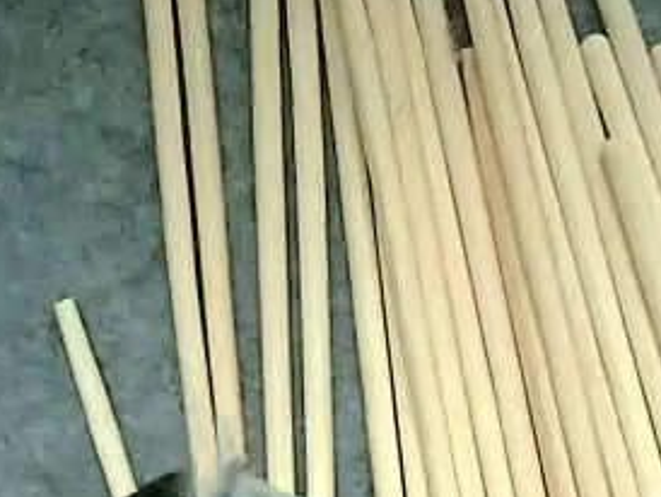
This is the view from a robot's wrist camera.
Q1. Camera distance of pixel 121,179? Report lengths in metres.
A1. The distance from the camera to pixel 121,179 is 0.214 m.

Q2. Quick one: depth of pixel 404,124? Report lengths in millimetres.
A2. From the lens, pixel 404,124 is about 208 mm away.

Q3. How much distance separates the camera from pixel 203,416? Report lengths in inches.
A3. Pixel 203,416 is at a depth of 8.5 in.

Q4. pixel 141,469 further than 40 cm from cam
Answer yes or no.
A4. no

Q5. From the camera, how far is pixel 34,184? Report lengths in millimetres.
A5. From where the picture was taken, pixel 34,184 is about 216 mm away.

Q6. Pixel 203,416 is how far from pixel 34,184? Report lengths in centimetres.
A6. The distance of pixel 34,184 from pixel 203,416 is about 5.7 cm.

